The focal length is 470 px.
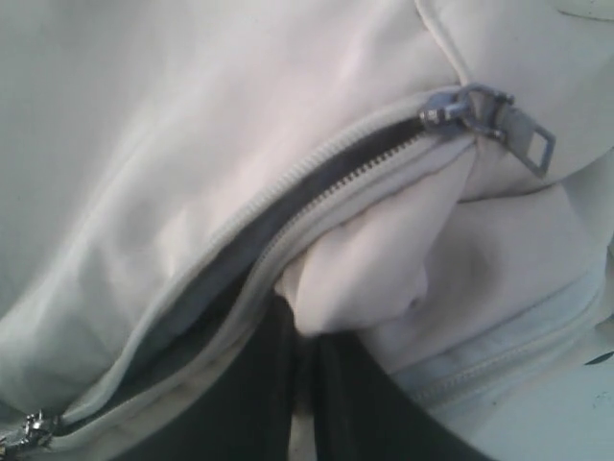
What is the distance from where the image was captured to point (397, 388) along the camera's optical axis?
0.080 meters

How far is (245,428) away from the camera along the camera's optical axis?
0.065 metres

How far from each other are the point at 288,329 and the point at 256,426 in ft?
0.108

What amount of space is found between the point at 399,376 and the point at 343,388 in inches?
1.70

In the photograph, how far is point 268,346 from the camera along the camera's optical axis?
0.298 ft

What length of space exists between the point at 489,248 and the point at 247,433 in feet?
0.234

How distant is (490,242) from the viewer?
110mm

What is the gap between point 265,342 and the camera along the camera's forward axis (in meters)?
0.092

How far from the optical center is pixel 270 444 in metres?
0.061

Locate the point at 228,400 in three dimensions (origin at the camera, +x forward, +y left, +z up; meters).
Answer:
(0.073, 0.012, -0.029)

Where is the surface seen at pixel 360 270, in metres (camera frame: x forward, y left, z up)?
(0.093, -0.011, -0.012)

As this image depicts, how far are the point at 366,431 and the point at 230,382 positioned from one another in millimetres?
24

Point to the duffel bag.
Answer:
[355, 270]

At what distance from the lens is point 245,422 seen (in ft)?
0.219

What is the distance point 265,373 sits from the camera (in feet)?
0.267
